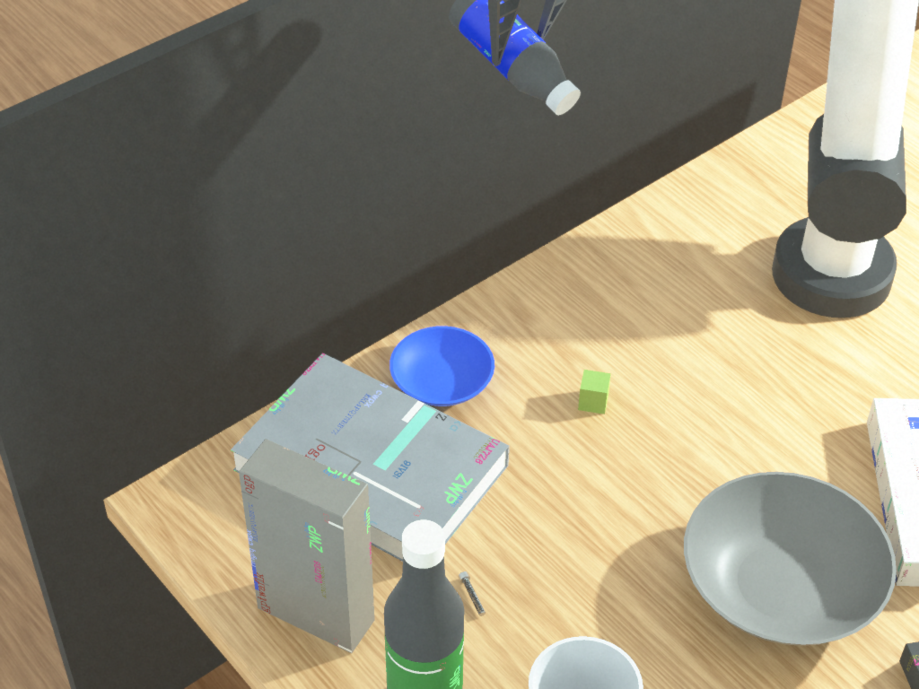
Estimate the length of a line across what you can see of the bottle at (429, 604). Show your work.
Actual size ≈ 5.7 cm
Endpoints: (385, 604), (462, 604)
Size in the image = 462 - 385 = 77 px
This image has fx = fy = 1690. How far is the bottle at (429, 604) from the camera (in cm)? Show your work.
Depth = focal length * actual size / size in the image = 1690 * 5.7 / 77 = 125.1 cm
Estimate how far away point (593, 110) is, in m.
2.012
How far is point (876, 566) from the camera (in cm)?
142.0
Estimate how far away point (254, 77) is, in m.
1.607
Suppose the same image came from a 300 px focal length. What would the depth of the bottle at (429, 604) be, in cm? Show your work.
Depth = focal length * actual size / size in the image = 300 * 5.7 / 77 = 22.2 cm
